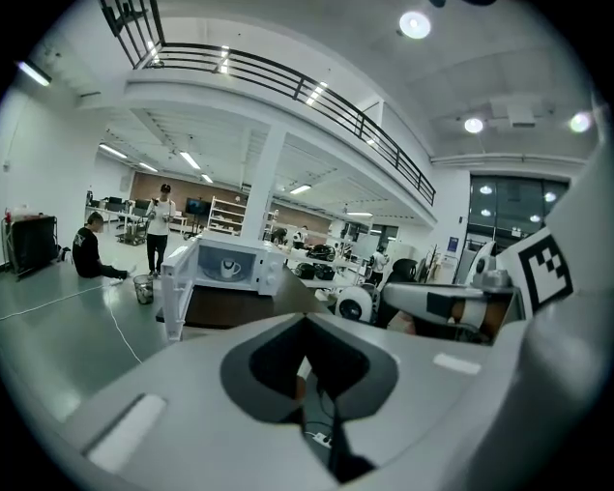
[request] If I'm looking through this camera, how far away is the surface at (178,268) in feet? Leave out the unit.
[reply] 1.0
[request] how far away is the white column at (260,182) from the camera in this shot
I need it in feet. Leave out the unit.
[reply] 5.2
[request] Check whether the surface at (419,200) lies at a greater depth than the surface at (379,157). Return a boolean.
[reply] true
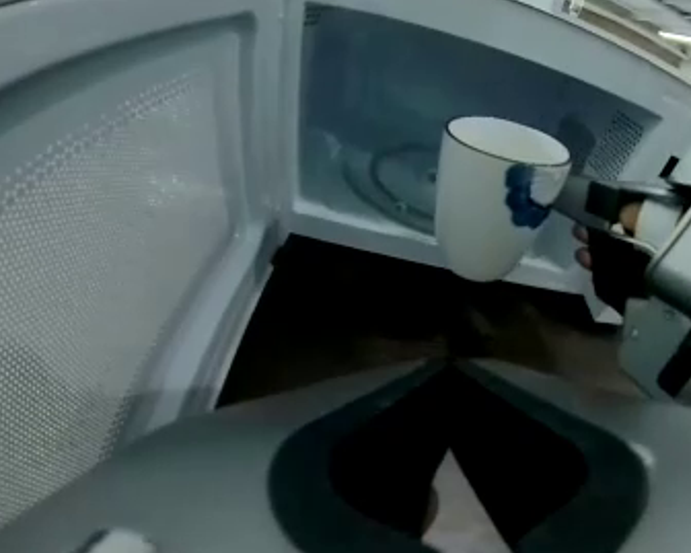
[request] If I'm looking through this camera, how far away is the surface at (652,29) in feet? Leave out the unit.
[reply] 8.4
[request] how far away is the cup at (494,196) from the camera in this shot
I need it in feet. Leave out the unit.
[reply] 0.5
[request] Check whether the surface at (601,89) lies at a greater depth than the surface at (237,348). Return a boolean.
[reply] false
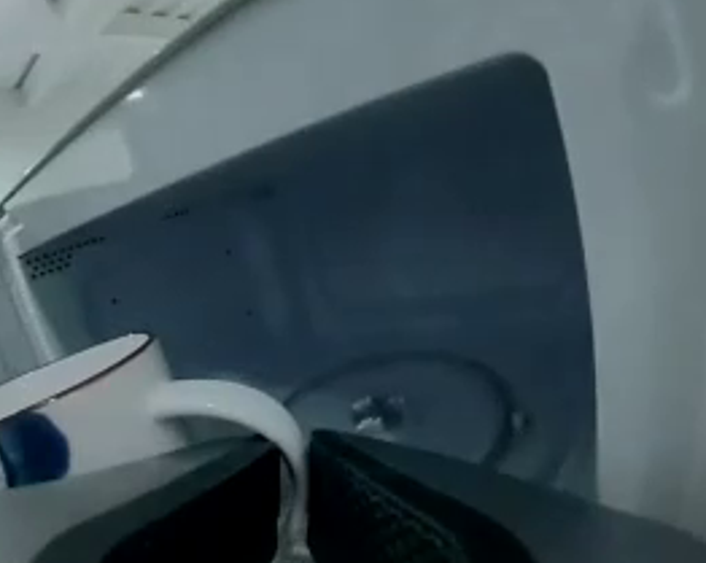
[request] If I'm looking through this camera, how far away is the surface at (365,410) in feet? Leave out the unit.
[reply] 0.9
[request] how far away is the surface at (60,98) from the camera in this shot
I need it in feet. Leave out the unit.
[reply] 9.6
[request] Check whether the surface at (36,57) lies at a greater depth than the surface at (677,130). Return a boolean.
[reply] true
